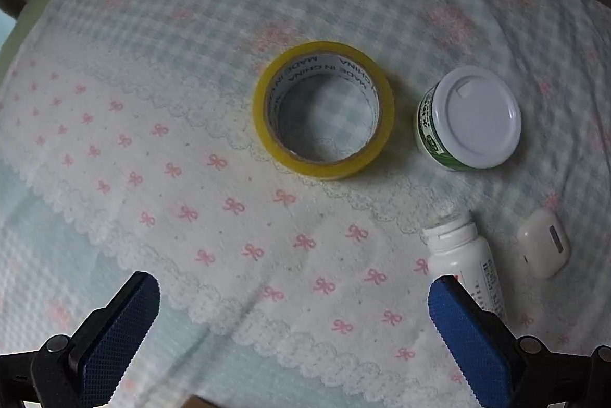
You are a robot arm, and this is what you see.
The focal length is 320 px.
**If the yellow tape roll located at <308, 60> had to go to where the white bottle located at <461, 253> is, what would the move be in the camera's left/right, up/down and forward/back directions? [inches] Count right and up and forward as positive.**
[4.0, -5.2, -0.9]

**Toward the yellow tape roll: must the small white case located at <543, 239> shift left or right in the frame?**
left

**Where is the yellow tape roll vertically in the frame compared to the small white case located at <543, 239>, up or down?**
up

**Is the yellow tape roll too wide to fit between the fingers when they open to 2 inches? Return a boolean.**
True

